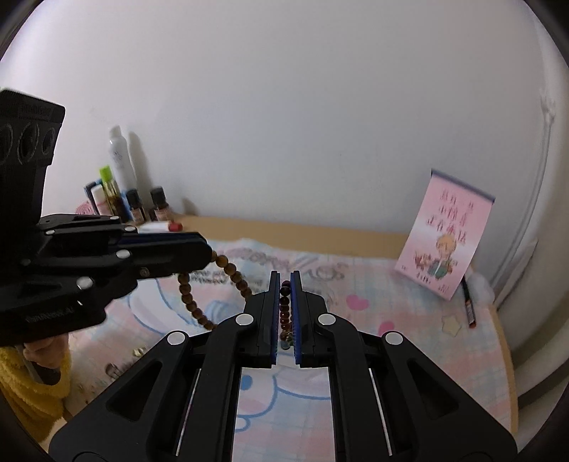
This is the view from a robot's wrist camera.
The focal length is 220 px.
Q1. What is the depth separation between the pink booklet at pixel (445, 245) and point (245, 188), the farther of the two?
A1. roughly 18.5 cm

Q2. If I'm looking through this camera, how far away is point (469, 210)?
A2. roughly 20.4 cm

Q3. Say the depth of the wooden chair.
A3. No wooden chair in view, so I can't say.

